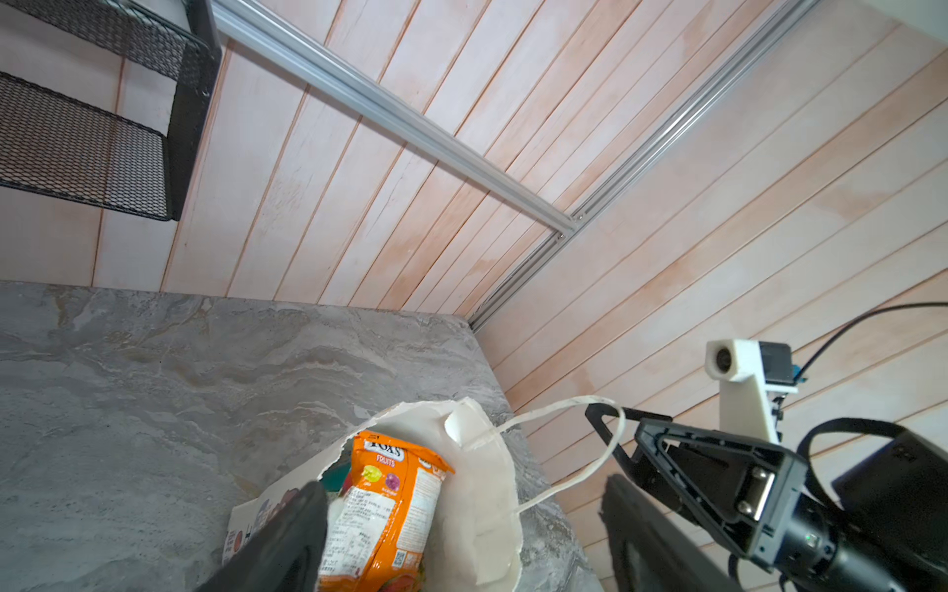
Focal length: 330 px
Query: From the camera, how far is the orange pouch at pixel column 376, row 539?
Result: About 27.1cm.
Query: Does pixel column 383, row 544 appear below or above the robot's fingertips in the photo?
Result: Below.
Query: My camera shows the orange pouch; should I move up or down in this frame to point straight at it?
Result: Down.
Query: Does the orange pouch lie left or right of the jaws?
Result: Left.
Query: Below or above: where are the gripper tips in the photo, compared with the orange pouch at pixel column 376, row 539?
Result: Above.
